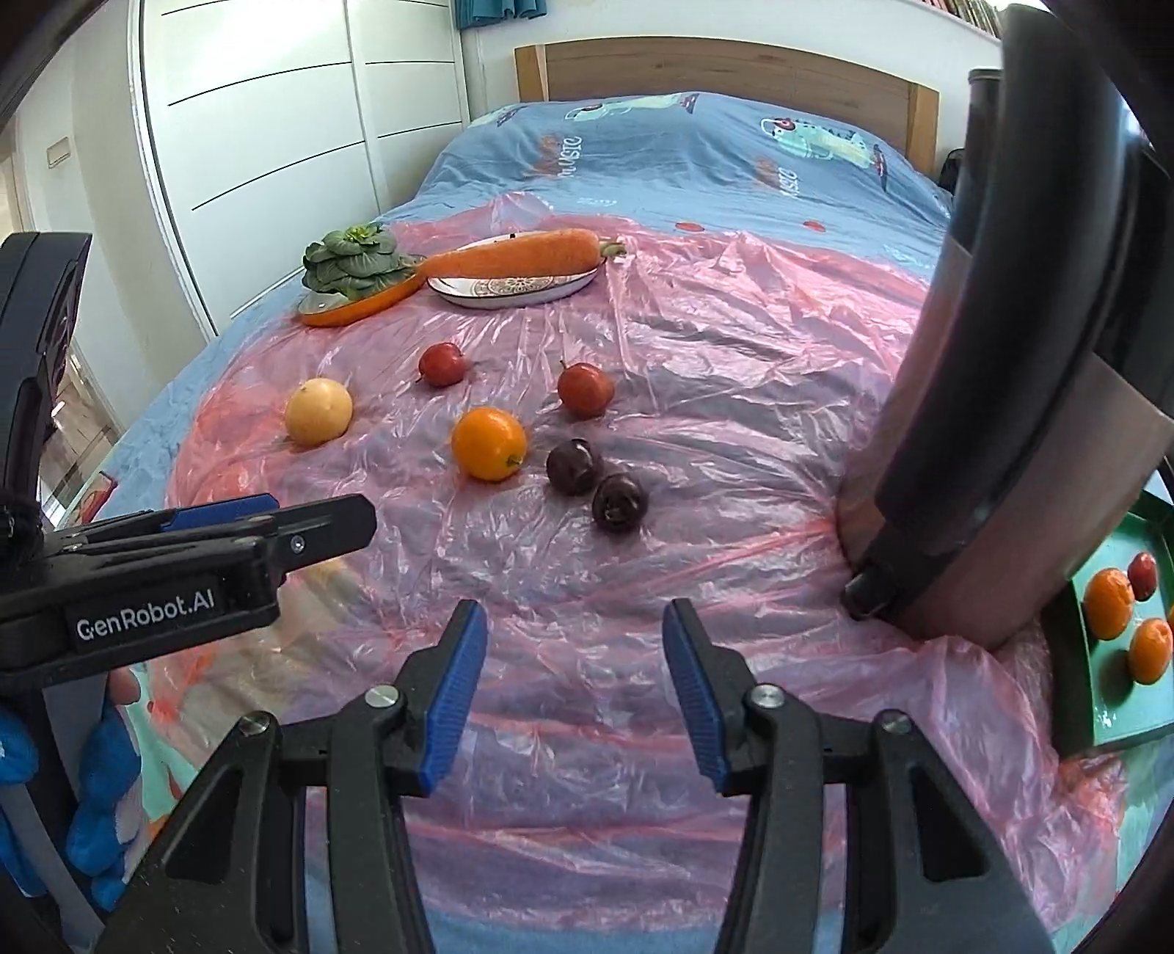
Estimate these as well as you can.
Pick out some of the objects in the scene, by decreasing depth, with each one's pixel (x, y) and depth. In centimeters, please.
1. green leafy vegetable: [358, 262]; 41.8 cm
2. orange carrot: [348, 314]; 41.1 cm
3. white patterned plate: [512, 292]; 39.6 cm
4. orange carrot: [572, 251]; 39.4 cm
5. red cherry: [444, 365]; 30.1 cm
6. yellow round fruit: [320, 411]; 27.5 cm
7. orange fruit: [488, 444]; 23.5 cm

